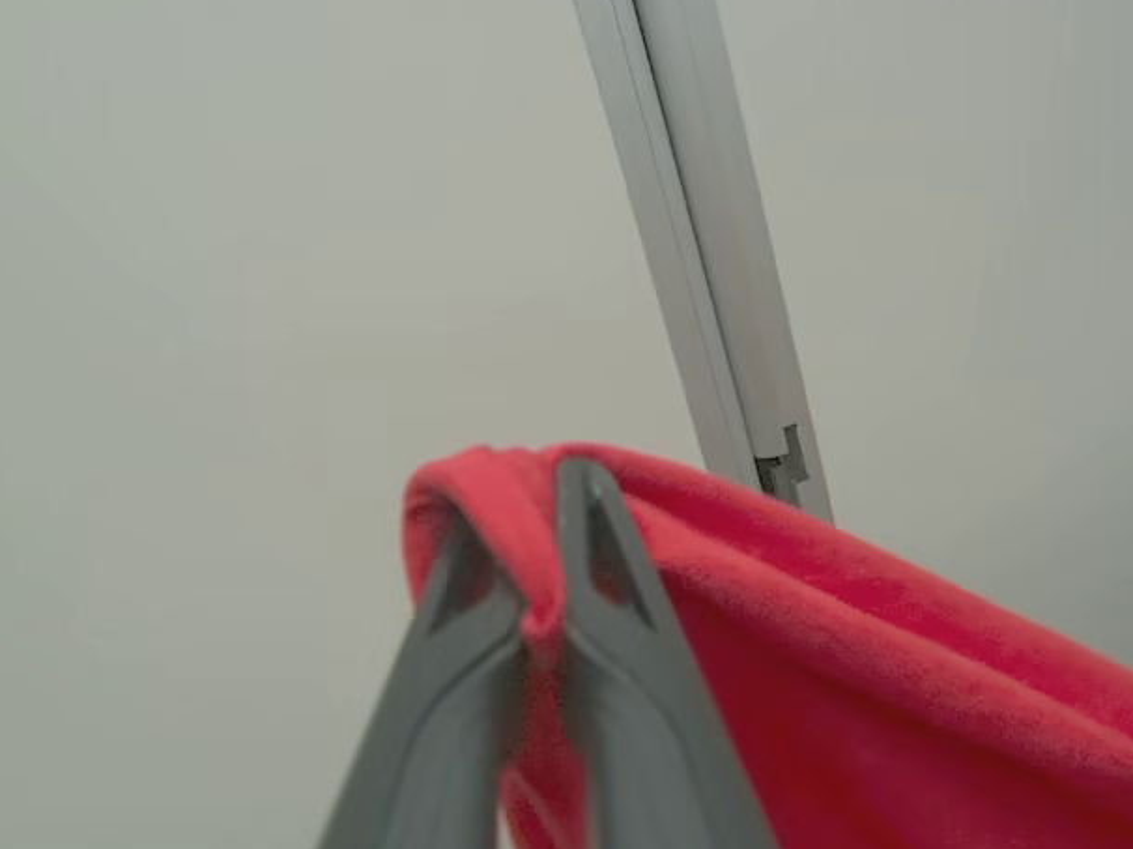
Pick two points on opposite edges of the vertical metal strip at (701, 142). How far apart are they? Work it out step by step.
Actual size ≈ 6.6 cm
Edges: (621, 165), (747, 130)
Size in pixels = sqrt((747 - 621)^2 + (165 - 130)^2) = 131 px
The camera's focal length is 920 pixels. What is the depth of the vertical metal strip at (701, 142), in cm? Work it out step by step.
Depth = focal length * actual size / size in pixels = 920 * 6.6 / 131 = 46.4 cm
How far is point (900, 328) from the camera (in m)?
0.482
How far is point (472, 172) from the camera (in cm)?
41.4
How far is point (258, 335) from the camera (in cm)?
40.2
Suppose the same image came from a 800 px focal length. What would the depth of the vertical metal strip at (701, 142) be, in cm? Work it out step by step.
Depth = focal length * actual size / size in pixels = 800 * 6.6 / 131 = 40.3 cm
